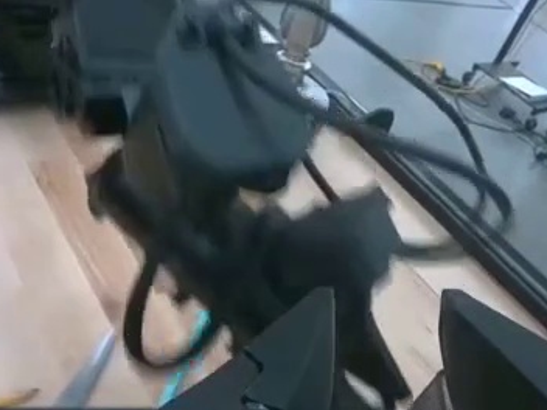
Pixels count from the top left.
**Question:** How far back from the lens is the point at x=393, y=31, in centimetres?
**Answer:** 334.5 cm

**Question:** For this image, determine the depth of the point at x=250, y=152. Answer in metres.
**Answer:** 0.191 m

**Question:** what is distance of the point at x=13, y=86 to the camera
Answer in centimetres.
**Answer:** 56.6 cm

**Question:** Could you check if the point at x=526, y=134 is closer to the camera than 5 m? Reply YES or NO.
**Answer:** YES

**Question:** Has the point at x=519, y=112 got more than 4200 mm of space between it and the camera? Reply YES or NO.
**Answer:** NO

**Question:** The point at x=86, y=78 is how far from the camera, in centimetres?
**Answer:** 24.7 cm

